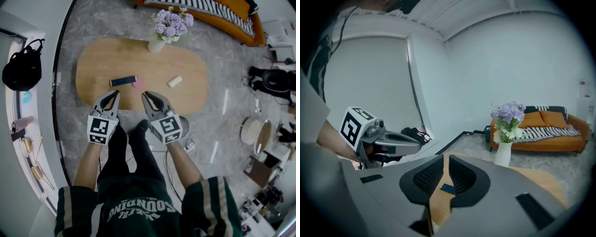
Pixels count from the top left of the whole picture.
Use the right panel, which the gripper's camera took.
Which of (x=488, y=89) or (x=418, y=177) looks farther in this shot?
(x=488, y=89)

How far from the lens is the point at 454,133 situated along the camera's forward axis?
1.563m

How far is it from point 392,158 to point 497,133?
0.428 metres

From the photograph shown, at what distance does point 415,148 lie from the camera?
0.514ft

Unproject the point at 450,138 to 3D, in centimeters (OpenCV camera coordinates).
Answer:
(9.0, 36.7, 148.1)

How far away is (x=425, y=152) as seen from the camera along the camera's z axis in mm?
1066

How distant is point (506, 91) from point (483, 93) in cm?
47.5

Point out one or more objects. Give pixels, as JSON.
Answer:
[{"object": "blue wrapper", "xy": [447, 188]}]

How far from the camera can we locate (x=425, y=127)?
1279 mm

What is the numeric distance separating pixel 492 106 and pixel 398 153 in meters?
1.630

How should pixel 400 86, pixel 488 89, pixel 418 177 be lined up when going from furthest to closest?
pixel 488 89
pixel 400 86
pixel 418 177

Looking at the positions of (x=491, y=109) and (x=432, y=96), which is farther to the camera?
(x=491, y=109)

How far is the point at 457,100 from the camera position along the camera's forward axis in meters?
1.619

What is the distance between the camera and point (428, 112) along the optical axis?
1075 mm

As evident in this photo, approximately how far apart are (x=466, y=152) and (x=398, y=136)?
1238 mm

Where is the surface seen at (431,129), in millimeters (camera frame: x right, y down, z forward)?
(-250, 146, 1161)

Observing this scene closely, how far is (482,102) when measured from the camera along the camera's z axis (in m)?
1.406

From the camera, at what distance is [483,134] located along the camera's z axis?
1.587m
